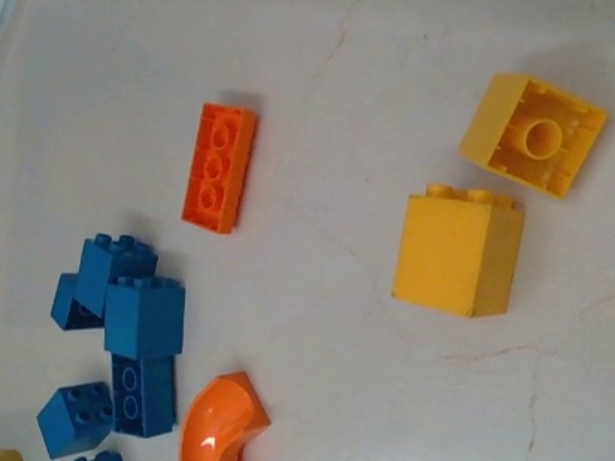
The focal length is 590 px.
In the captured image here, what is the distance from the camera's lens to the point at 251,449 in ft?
0.97

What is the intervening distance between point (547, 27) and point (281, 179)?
13.5cm

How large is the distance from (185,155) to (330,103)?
10.6cm

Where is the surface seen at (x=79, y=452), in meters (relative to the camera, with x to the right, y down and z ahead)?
(-0.159, 0.155, 0.399)

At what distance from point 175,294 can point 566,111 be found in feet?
0.73

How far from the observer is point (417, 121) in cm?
24.6

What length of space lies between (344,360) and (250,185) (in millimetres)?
104

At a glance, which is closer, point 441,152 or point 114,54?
point 441,152

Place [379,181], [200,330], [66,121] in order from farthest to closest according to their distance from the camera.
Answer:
[66,121], [200,330], [379,181]

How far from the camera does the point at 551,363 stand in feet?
0.67

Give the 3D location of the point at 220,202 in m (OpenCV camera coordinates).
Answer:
(-0.045, -0.014, 0.305)

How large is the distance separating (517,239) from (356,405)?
0.10 metres

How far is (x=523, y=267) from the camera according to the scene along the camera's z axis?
0.21 meters

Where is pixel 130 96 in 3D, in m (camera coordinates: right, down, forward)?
(-0.113, -0.085, 0.381)

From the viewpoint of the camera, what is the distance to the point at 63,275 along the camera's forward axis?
0.36 metres

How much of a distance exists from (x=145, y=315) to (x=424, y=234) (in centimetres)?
17.5

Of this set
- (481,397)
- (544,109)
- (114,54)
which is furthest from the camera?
(114,54)

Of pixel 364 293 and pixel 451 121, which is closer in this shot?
pixel 451 121

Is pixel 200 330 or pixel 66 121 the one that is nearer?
pixel 200 330

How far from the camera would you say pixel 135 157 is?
374 millimetres

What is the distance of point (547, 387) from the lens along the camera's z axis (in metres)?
0.20

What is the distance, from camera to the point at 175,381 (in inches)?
13.30

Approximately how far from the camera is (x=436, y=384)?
23.2 centimetres
